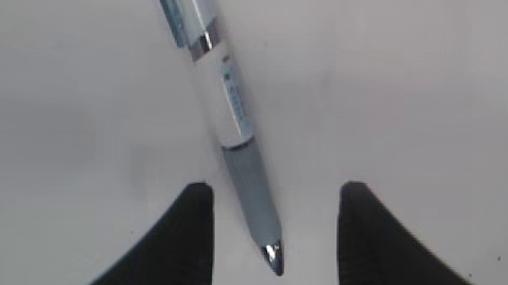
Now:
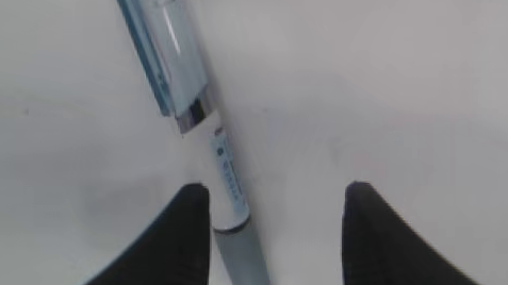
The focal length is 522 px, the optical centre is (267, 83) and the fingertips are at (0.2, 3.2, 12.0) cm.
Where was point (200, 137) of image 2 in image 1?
[210, 63]
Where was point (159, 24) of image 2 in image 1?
out of view
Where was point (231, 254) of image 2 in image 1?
[236, 170]
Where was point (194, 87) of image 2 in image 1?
[204, 20]
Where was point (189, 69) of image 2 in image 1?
[200, 4]
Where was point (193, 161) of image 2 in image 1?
[204, 87]
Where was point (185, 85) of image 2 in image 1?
[197, 19]
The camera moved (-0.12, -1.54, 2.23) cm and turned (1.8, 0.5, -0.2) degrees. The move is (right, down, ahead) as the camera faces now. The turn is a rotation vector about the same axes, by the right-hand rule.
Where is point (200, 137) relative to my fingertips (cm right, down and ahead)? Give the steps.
Same point in image 1: (210, 63)
Lens distortion: small
Corrected for the turn = (210, 63) rotated by (-1.8, -0.5, 0.2) degrees = (205, 79)
Disparity in y = 79 - 137 = -58 px
Pixels from centre = 79 - 83 = -4 px
Depth = (focal length * move down - pixels from centre * move ahead) / disparity = (522 * (-1.54) - (-4) * 2.23) / (-58) = (-803.88 - (-8.92)) / (-58) = -794.96 / (-58) = 13.7 cm
Right of the camera = (x - centre x) * depth / focal length = (200 - 267) * 13.7 / 522 = -1.8 cm
Down from the camera = (y - centre y) * depth / focal length = (137 - 83) * 13.7 / 522 = 1.4 cm
Offset = (right, down, depth) - fingertips = (-1.8, 1.4, 13.7) - (0.2, 3.2, 12.0) = (-2.0, -1.8, 1.7) cm
Between the fingers? no
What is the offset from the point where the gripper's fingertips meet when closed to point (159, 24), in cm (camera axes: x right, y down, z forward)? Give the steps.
Same point in image 1: out of view, so can't triangulate
Depth by eye ≈ 13.0 cm
Right of the camera = (x - centre x) * depth / focal length = (159 - 267) * 13.0 / 522 = -2.7 cm
Down from the camera = (y - centre y) * depth / focal length = (24 - 83) * 13.0 / 522 = -1.5 cm
Offset = (right, down, depth) - fingertips = (-2.7, -1.5, 13.0) - (0.2, 3.2, 12.0) = (-2.9, -4.7, 1.0) cm
Between the fingers? no
